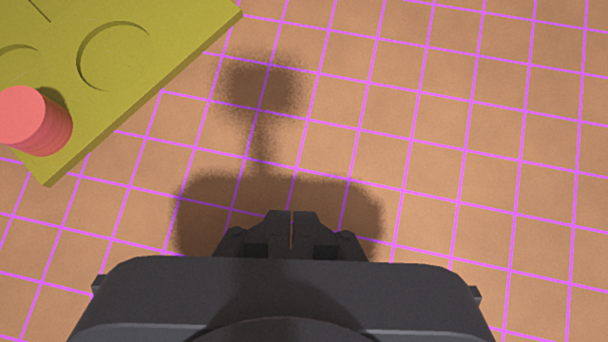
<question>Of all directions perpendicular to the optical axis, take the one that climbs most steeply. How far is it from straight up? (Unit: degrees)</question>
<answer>76°</answer>
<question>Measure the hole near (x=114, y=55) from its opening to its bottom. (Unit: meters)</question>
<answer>0.005m</answer>
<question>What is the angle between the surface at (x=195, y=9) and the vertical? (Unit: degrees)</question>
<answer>90°</answer>
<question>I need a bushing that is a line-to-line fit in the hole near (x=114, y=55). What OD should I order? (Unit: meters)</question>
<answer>0.054m</answer>
